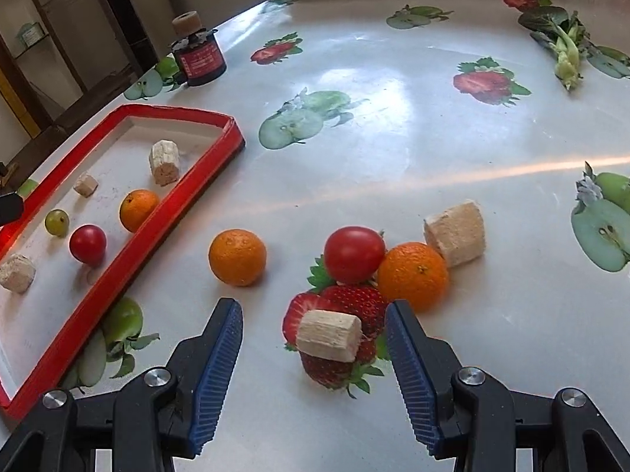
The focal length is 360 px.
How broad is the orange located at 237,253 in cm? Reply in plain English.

Measured across, the orange located at 237,253 comes to 3.5 cm.

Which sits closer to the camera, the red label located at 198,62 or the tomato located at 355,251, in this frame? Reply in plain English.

The nearer to the camera, of the red label located at 198,62 and the tomato located at 355,251, is the tomato.

